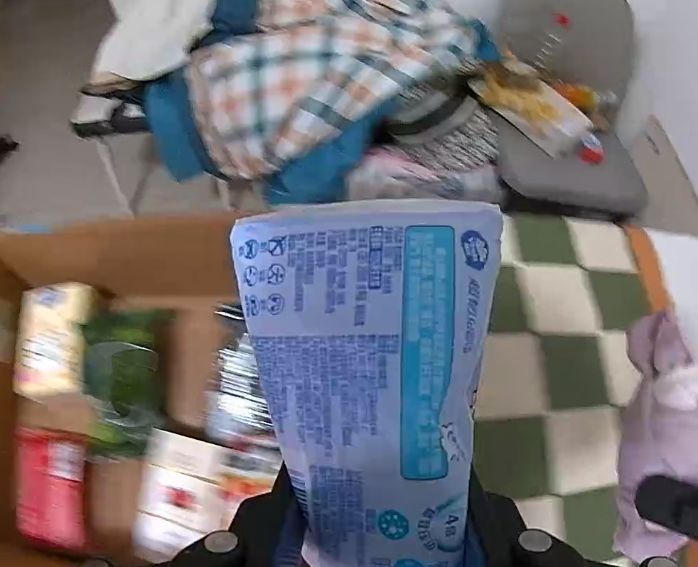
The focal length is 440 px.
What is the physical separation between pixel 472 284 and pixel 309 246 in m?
0.029

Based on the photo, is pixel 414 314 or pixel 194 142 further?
pixel 194 142

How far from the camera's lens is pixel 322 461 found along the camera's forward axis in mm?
82

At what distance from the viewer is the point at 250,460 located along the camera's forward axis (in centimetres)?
27.9

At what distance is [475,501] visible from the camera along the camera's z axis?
85 millimetres

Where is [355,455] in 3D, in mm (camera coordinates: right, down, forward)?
(1, 33, 81)

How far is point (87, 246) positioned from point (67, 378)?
0.108 m

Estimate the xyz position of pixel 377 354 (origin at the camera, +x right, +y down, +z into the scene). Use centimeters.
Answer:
(0.5, 1.2, 7.6)

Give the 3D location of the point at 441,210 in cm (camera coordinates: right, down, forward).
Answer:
(1.5, -1.3, 7.2)

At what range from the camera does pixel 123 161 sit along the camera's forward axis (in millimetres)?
1420

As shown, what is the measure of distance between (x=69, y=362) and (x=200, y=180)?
119.2 cm

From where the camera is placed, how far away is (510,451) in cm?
33.5

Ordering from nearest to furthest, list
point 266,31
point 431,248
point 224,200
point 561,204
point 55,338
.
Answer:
point 431,248, point 55,338, point 266,31, point 561,204, point 224,200

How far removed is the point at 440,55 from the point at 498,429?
2.576ft

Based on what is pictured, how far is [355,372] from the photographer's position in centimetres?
7.7

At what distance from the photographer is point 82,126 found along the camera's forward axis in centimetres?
92.9

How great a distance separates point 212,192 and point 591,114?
1162 mm

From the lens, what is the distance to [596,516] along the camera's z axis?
1.014ft

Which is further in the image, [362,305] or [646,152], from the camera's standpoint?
[646,152]

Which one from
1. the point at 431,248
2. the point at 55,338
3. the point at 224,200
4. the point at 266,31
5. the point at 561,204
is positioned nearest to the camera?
the point at 431,248

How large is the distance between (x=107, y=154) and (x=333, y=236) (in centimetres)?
128.7

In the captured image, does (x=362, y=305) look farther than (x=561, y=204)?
No

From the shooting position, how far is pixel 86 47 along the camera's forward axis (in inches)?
72.90
